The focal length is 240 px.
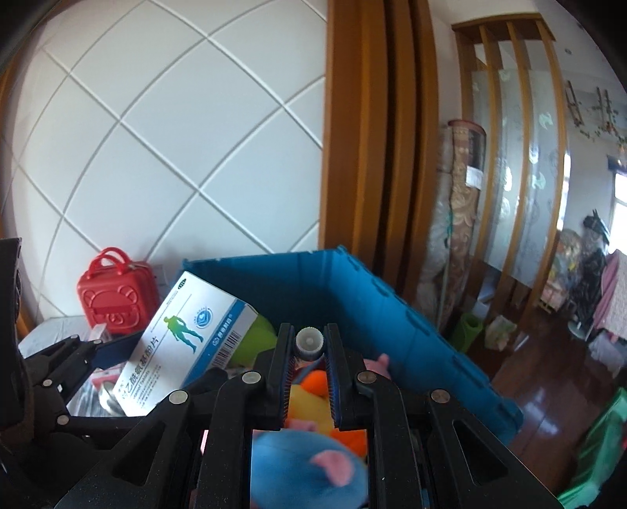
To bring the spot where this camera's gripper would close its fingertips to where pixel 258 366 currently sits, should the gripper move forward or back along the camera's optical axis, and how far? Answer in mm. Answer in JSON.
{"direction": "back", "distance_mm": 41}

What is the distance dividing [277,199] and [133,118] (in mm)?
610

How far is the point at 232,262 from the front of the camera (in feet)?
1.806

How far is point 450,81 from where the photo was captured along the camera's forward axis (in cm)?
87.0

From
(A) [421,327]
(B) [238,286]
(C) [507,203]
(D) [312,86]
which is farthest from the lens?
(C) [507,203]

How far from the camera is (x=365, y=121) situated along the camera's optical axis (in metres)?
0.689

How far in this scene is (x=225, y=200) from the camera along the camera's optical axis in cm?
77.6

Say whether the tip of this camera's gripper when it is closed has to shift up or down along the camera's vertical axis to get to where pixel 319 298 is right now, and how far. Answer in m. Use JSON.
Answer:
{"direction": "down", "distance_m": 0.059}

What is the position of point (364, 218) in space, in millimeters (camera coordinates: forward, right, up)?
(817, 197, 153)

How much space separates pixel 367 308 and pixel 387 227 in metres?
0.502

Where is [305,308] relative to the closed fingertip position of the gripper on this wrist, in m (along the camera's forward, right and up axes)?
(0.511, -0.006, -0.085)

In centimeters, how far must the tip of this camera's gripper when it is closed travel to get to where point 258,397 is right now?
6.1

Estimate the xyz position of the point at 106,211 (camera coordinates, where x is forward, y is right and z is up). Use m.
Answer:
(0.620, -0.700, 0.179)

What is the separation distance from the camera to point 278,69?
64.2 centimetres

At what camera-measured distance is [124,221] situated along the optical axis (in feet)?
2.176

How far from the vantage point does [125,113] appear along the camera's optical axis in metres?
0.522

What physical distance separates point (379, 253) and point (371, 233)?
12.0 centimetres

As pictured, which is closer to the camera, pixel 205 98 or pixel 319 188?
pixel 205 98

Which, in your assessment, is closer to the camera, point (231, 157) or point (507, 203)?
point (231, 157)

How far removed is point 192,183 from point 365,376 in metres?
0.813

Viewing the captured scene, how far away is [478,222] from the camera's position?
1046 mm

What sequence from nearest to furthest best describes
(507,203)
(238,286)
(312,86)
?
1. (238,286)
2. (312,86)
3. (507,203)

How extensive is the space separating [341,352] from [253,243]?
2.650 feet

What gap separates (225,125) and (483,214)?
125.5 cm

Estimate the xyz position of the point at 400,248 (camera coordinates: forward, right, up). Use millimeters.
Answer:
(930, 374, 58)

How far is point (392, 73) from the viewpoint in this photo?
650 mm
